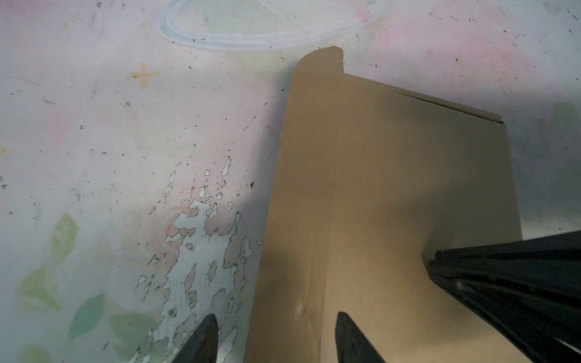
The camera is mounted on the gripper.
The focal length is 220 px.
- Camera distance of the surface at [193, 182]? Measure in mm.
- 175mm.
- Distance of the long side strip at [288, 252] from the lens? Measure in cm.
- 13.3cm.
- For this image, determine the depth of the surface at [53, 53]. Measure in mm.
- 185mm.
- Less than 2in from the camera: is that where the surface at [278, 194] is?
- No.
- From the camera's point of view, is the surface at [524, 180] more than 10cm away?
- Yes.
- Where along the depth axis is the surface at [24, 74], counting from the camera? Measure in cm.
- 17.5cm.
